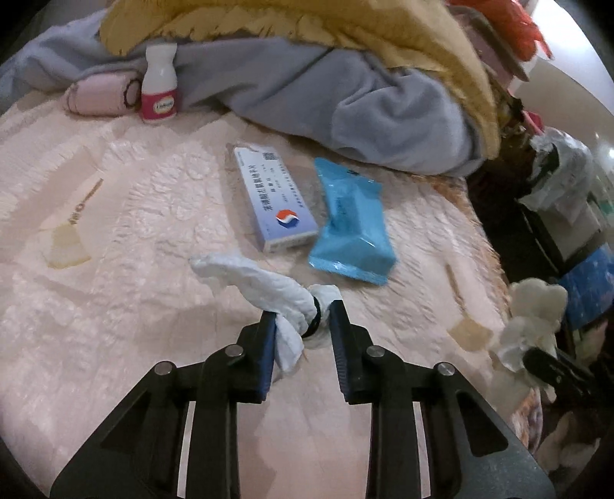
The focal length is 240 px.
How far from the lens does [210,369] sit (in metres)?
0.07

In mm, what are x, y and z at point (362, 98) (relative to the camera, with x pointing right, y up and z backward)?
(57, 148, -192)

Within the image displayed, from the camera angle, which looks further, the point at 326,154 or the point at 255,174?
the point at 326,154

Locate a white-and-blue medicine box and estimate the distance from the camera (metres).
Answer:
(274, 204), 0.189 metres

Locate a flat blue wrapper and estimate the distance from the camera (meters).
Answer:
(351,230), 0.187 meters

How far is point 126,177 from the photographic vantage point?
175 millimetres

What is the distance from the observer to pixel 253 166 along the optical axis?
0.20 m

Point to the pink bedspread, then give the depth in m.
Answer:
[134,307], 0.124 m

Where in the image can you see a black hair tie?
(315, 321)

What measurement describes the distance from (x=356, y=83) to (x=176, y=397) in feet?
0.94

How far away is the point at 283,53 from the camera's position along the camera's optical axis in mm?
190

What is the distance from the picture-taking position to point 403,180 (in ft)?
0.96

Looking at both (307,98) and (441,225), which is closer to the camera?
(307,98)

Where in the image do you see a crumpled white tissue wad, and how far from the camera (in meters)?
[269, 288], 0.104 meters

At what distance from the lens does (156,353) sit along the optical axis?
0.12 m

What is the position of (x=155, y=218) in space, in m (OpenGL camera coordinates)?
(-0.121, 0.027, -0.165)

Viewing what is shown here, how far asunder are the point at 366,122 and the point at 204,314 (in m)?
0.22

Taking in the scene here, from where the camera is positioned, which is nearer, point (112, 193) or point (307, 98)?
point (112, 193)

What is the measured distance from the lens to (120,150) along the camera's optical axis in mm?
184

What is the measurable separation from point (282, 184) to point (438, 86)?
0.696ft

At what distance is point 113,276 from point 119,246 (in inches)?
1.03

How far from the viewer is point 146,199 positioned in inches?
6.71
